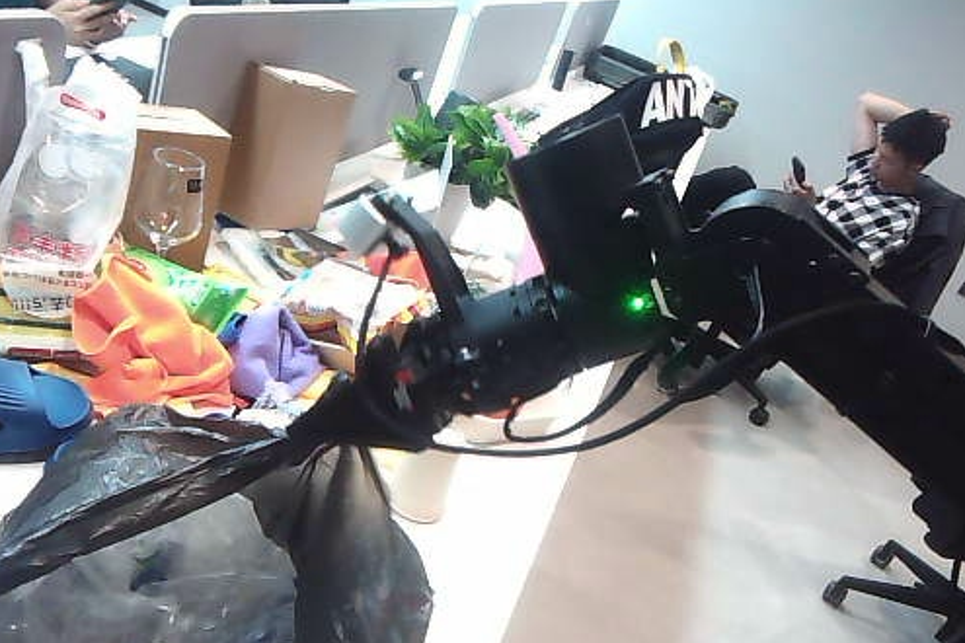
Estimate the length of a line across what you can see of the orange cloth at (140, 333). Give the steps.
Actual size ≈ 14.6 cm
Edge pixels: (73, 333), (211, 333)
Size in pixels = 211 − 73 = 138 px
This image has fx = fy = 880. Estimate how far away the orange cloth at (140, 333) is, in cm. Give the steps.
Depth = focal length × actual size ÷ size in pixels = 880 × 14.6 ÷ 138 = 93.1 cm
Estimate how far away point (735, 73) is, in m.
4.339
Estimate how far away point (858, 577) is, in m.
2.615
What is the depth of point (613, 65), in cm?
447.7
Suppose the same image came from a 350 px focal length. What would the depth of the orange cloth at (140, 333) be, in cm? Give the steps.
Depth = focal length × actual size ÷ size in pixels = 350 × 14.6 ÷ 138 = 37.0 cm
